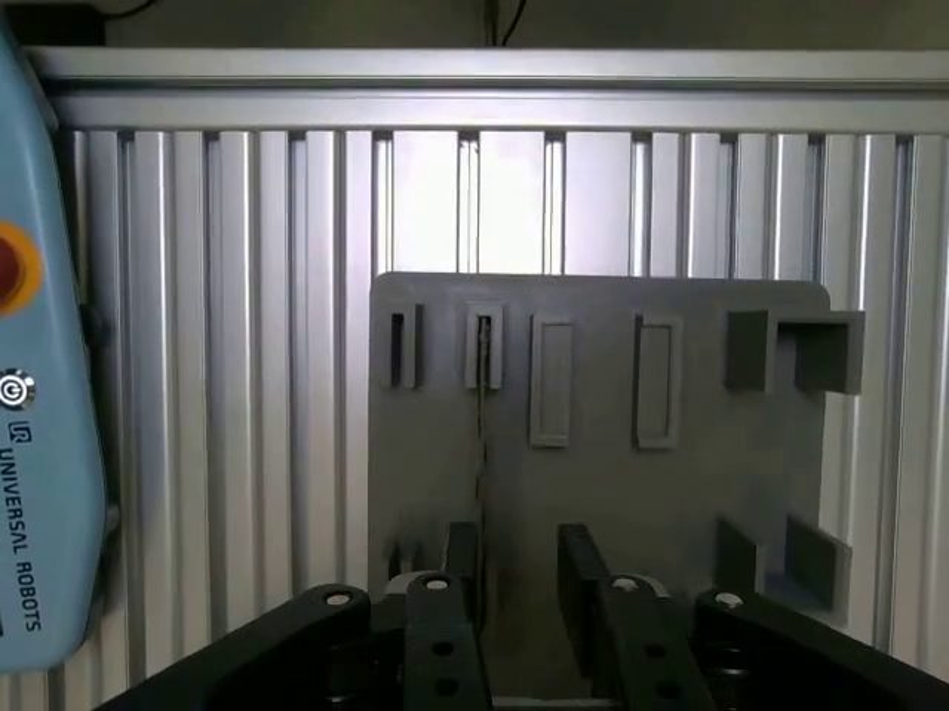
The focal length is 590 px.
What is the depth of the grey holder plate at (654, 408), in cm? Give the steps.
True size ≈ 20.6 cm
Opposite edges: (369, 482), (819, 489)
Size in the image = √((819 - 369)² + (489 - 482)²) = 450 px
Depth = focal length · true size / size in the image = 590 · 20.6 / 450 = 27.0 cm
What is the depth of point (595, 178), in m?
0.268
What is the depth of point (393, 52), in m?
0.264
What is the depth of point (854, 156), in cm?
26.7
